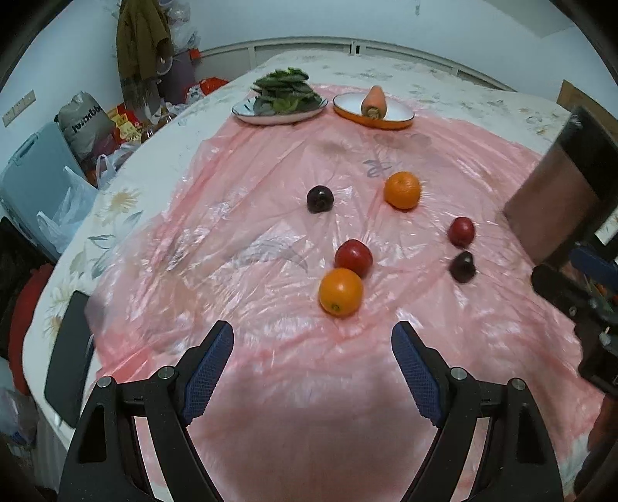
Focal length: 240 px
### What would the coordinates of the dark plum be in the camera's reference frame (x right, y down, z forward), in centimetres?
1.0, -6.2, 23.9

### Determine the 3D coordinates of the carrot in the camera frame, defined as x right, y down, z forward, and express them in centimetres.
11.3, -26.5, 34.9

